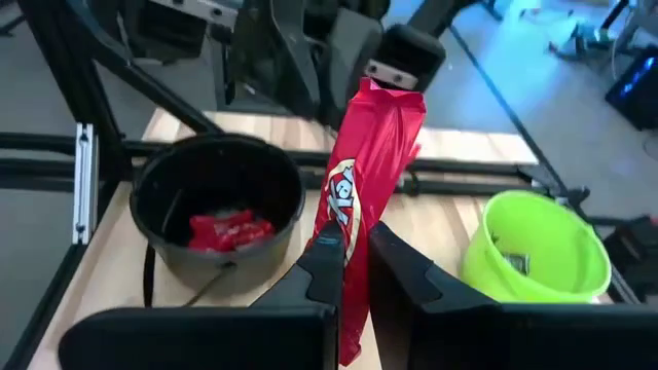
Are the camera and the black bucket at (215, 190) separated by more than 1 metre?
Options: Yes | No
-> No
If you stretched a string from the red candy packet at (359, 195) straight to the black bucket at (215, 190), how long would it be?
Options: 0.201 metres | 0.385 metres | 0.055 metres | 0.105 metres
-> 0.385 metres
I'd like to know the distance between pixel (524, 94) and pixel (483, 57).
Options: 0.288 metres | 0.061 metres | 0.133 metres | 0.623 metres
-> 0.623 metres
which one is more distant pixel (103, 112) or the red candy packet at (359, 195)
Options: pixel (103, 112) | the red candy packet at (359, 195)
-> pixel (103, 112)
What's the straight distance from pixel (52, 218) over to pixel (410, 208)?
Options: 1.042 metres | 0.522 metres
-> 0.522 metres
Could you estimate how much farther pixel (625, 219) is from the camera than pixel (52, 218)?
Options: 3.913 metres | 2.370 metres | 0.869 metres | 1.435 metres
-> 1.435 metres
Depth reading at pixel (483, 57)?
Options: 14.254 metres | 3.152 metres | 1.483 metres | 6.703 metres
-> 3.152 metres
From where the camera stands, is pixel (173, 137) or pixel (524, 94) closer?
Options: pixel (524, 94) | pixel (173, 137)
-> pixel (173, 137)
